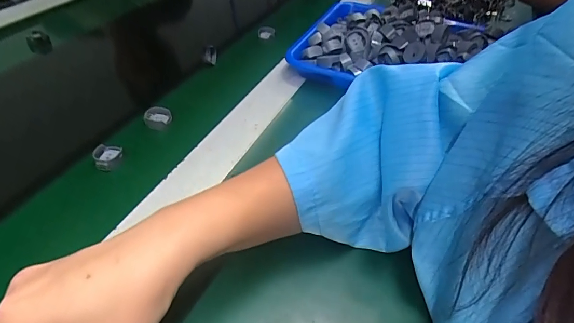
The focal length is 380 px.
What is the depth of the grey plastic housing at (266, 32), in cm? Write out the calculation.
Opposite edges: (257, 33), (275, 33)
Actual size ≈ 2.8 cm
Apparent size = 275 − 257 = 18 px
Distance = focal length × actual size / apparent size = 380 × 2.8 / 18 = 59.1 cm
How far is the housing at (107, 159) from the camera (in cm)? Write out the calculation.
Opposite edges: (92, 155), (122, 155)
Actual size ≈ 3.0 cm
Apparent size = 122 − 92 = 30 px
Distance = focal length × actual size / apparent size = 380 × 3.0 / 30 = 38.0 cm
